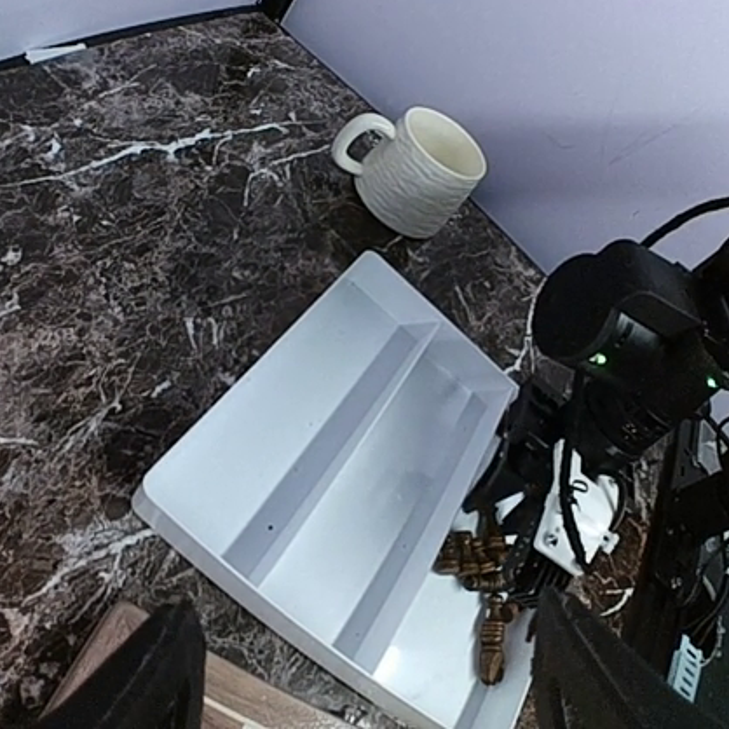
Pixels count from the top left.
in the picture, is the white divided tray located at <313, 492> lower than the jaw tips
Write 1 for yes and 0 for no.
0

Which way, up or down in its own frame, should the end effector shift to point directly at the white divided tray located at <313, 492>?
down

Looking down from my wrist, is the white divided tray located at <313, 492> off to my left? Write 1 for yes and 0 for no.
1

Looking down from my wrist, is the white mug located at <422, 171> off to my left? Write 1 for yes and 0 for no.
0

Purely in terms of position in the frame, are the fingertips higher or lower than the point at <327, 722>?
higher

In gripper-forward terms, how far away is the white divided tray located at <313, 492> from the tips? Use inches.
8.6

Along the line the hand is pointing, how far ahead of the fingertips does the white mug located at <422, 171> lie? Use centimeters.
44.7

